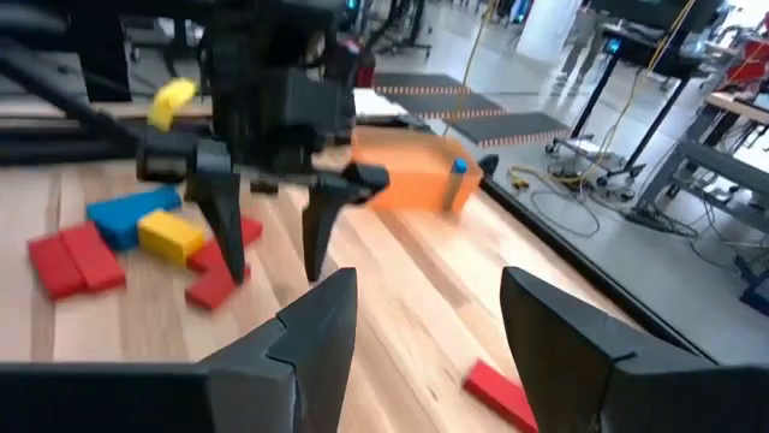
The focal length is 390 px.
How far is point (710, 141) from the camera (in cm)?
256.6
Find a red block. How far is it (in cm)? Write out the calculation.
Location: (500, 395)
Endpoints: (496, 412), (514, 385)
Apparent span = √((514 - 496)² + (412 - 385)²) = 32 px
Physical span ≈ 3.0 cm
Depth = focal length × physical span / apparent span = 390 × 3.0 / 32 = 36.6 cm
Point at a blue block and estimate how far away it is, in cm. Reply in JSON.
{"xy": [115, 214], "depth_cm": 40.6}
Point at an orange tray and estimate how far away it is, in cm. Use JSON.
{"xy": [417, 155], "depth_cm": 66.5}
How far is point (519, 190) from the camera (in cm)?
260.2
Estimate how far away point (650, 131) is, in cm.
297.2
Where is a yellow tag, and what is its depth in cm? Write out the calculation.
Location: (177, 92)
Endpoints: (153, 124), (185, 79)
Apparent span = √((185 - 153)² + (124 - 79)²) = 55 px
Physical span ≈ 3.6 cm
Depth = focal length × physical span / apparent span = 390 × 3.6 / 55 = 25.5 cm
